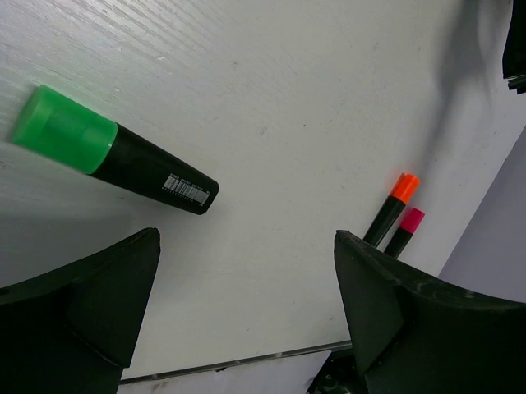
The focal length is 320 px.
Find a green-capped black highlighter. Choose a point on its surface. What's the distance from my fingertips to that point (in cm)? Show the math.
Where the fingertips would meet: at (245, 236), depth ≈ 14.9 cm
Green-capped black highlighter: at (111, 152), depth ≈ 14.5 cm
Ahead = object depth - fingertip depth = 14.5 - 14.9 = -0.4 cm
Right of the fingertips ≈ -6.0 cm
Down from the fingertips ≈ -3.8 cm
Straight-line distance = √(ahead² + right² + down²) = √((-0.4)² + (-6.0)² + (-3.8)²) = 7.1 cm
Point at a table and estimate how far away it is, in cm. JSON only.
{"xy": [246, 238], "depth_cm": 25.1}
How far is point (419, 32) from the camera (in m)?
0.284
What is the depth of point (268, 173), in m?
0.236
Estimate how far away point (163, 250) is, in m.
0.205
